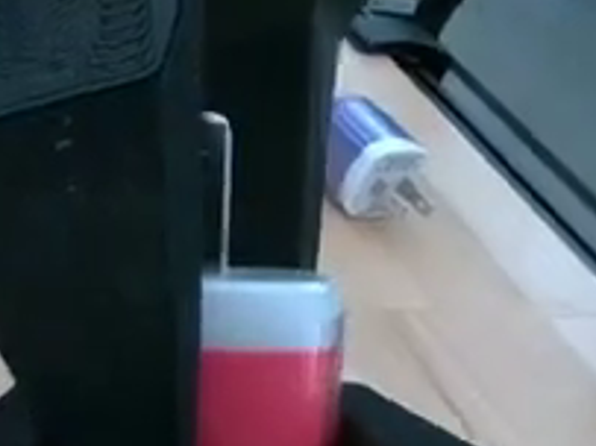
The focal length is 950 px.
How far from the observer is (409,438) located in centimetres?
9.3

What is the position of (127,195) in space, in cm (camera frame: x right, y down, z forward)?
(-1.4, -0.2, 8.0)

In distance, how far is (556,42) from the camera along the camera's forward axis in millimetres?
3135

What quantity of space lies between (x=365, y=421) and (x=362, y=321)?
8.25 inches

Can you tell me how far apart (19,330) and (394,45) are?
0.418 meters

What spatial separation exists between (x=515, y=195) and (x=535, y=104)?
7.604 ft

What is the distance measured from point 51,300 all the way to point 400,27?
17.11 inches

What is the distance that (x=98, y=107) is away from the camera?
0.078 meters

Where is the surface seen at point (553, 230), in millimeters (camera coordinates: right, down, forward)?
(98, 3, 407)

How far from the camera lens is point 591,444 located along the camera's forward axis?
30.5 cm

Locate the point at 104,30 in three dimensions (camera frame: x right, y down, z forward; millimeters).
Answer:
(-16, -16, 78)

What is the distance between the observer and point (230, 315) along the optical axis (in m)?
0.089

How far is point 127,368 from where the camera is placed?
0.084 m

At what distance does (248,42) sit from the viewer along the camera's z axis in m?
0.128

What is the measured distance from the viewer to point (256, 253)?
0.398ft

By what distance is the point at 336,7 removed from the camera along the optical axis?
0.438ft
